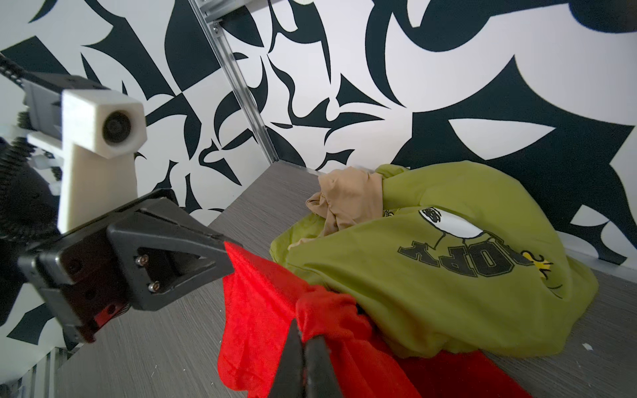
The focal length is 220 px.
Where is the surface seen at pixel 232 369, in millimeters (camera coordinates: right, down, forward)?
(-49, 107, 151)

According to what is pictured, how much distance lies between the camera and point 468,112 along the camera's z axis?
327 mm

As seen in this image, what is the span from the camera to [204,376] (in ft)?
1.24

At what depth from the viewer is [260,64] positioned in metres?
0.56

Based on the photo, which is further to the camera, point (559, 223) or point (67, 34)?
point (67, 34)

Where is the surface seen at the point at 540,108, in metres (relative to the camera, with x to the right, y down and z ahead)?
(0.285, -0.105, 0.271)

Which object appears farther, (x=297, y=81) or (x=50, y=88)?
(x=297, y=81)

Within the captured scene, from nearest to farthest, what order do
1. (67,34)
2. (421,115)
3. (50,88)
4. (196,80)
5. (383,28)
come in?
(50,88) < (383,28) < (421,115) < (67,34) < (196,80)

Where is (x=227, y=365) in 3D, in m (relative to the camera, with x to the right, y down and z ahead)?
(-0.054, 0.107, 0.154)

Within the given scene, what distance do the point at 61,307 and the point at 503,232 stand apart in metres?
0.44

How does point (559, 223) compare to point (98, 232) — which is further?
point (559, 223)

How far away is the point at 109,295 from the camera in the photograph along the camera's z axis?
15.1 cm

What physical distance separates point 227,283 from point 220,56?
63.6 centimetres

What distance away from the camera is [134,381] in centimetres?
41.2

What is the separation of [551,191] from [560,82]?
0.15m

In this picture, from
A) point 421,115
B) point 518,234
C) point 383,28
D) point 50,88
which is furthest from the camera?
point 421,115

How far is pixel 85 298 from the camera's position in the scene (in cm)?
13.8

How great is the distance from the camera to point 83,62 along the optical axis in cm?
44.1

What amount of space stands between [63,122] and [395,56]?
1.286 ft

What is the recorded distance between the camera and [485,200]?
1.048ft

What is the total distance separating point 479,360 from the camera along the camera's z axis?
260 mm

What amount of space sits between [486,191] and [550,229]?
0.255ft

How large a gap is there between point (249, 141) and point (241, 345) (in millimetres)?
676
